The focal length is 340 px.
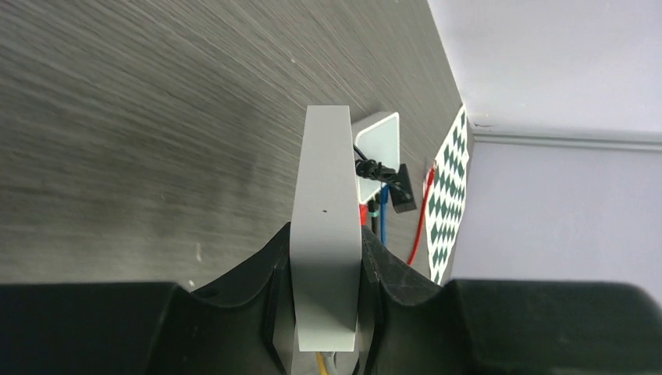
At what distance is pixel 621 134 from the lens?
0.797 metres

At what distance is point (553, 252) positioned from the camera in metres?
0.852

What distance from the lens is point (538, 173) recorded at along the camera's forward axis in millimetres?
908

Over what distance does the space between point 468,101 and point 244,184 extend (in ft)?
2.395

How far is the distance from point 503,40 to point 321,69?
43.3cm

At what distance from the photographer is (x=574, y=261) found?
0.827 m

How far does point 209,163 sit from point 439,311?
0.566ft

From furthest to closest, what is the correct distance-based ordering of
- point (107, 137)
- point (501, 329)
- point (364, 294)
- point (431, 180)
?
point (431, 180)
point (107, 137)
point (364, 294)
point (501, 329)

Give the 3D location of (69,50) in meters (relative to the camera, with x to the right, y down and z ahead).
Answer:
(-0.099, -0.052, 0.127)

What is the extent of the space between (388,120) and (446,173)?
389mm

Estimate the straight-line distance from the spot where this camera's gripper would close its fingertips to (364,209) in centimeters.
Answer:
20.8

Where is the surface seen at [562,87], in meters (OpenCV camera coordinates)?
(0.456, -0.197, 0.656)

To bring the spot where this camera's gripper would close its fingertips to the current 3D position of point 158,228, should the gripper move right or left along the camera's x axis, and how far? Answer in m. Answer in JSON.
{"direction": "left", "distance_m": 0.083}

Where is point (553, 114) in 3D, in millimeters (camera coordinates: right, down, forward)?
(517, -170, 773)

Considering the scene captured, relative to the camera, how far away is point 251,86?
0.209 metres

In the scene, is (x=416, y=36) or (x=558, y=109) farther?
(x=558, y=109)

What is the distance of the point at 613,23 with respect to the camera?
1.532 ft

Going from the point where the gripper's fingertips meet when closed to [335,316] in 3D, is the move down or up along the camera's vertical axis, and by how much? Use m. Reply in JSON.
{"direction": "down", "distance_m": 0.025}

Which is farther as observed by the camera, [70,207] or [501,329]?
[70,207]

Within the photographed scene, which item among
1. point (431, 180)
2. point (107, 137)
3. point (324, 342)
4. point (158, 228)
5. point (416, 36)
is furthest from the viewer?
point (431, 180)

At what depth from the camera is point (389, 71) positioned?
38.7cm

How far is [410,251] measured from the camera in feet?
1.807

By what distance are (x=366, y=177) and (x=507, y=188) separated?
0.776 metres

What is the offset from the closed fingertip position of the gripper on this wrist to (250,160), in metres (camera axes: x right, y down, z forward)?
(-0.048, -0.036, 0.067)

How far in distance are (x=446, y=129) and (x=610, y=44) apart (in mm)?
270

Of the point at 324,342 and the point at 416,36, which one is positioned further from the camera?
the point at 416,36

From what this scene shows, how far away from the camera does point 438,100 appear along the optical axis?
1.902 ft
